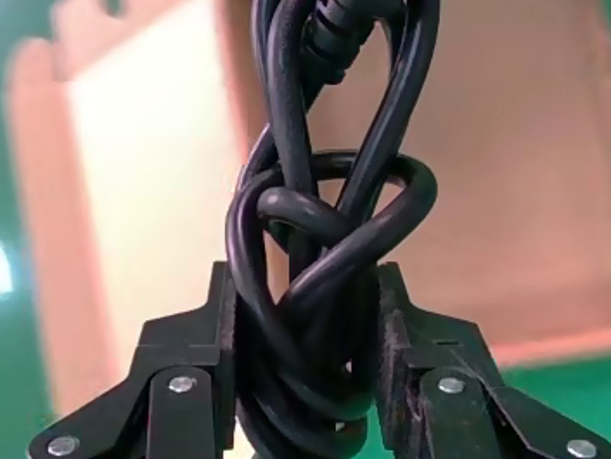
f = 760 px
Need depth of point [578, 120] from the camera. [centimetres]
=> 40.0 cm
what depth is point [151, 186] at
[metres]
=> 0.486 m
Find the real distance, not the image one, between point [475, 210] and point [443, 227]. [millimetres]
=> 19 mm
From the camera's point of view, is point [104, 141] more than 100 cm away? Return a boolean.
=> false
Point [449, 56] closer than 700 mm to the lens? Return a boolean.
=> true
